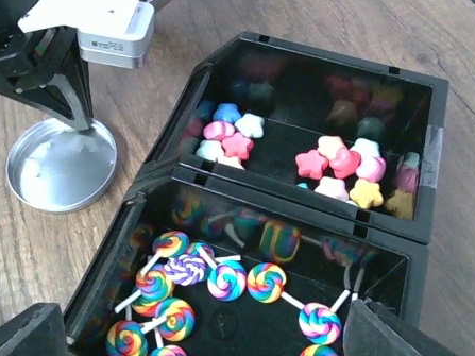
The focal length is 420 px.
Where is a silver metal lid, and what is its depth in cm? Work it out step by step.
Pixel: (58, 166)
Endpoints: (6, 163), (115, 168)
Apparent span = sqrt((115 - 6)**2 + (168 - 163)**2) = 109 px
Actual span ~ 8.7 cm
Depth = focal length * actual span / apparent span = 420 * 8.7 / 109 = 33.5 cm
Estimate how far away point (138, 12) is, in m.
0.255
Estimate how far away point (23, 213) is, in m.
0.317
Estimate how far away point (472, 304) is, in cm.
26.9
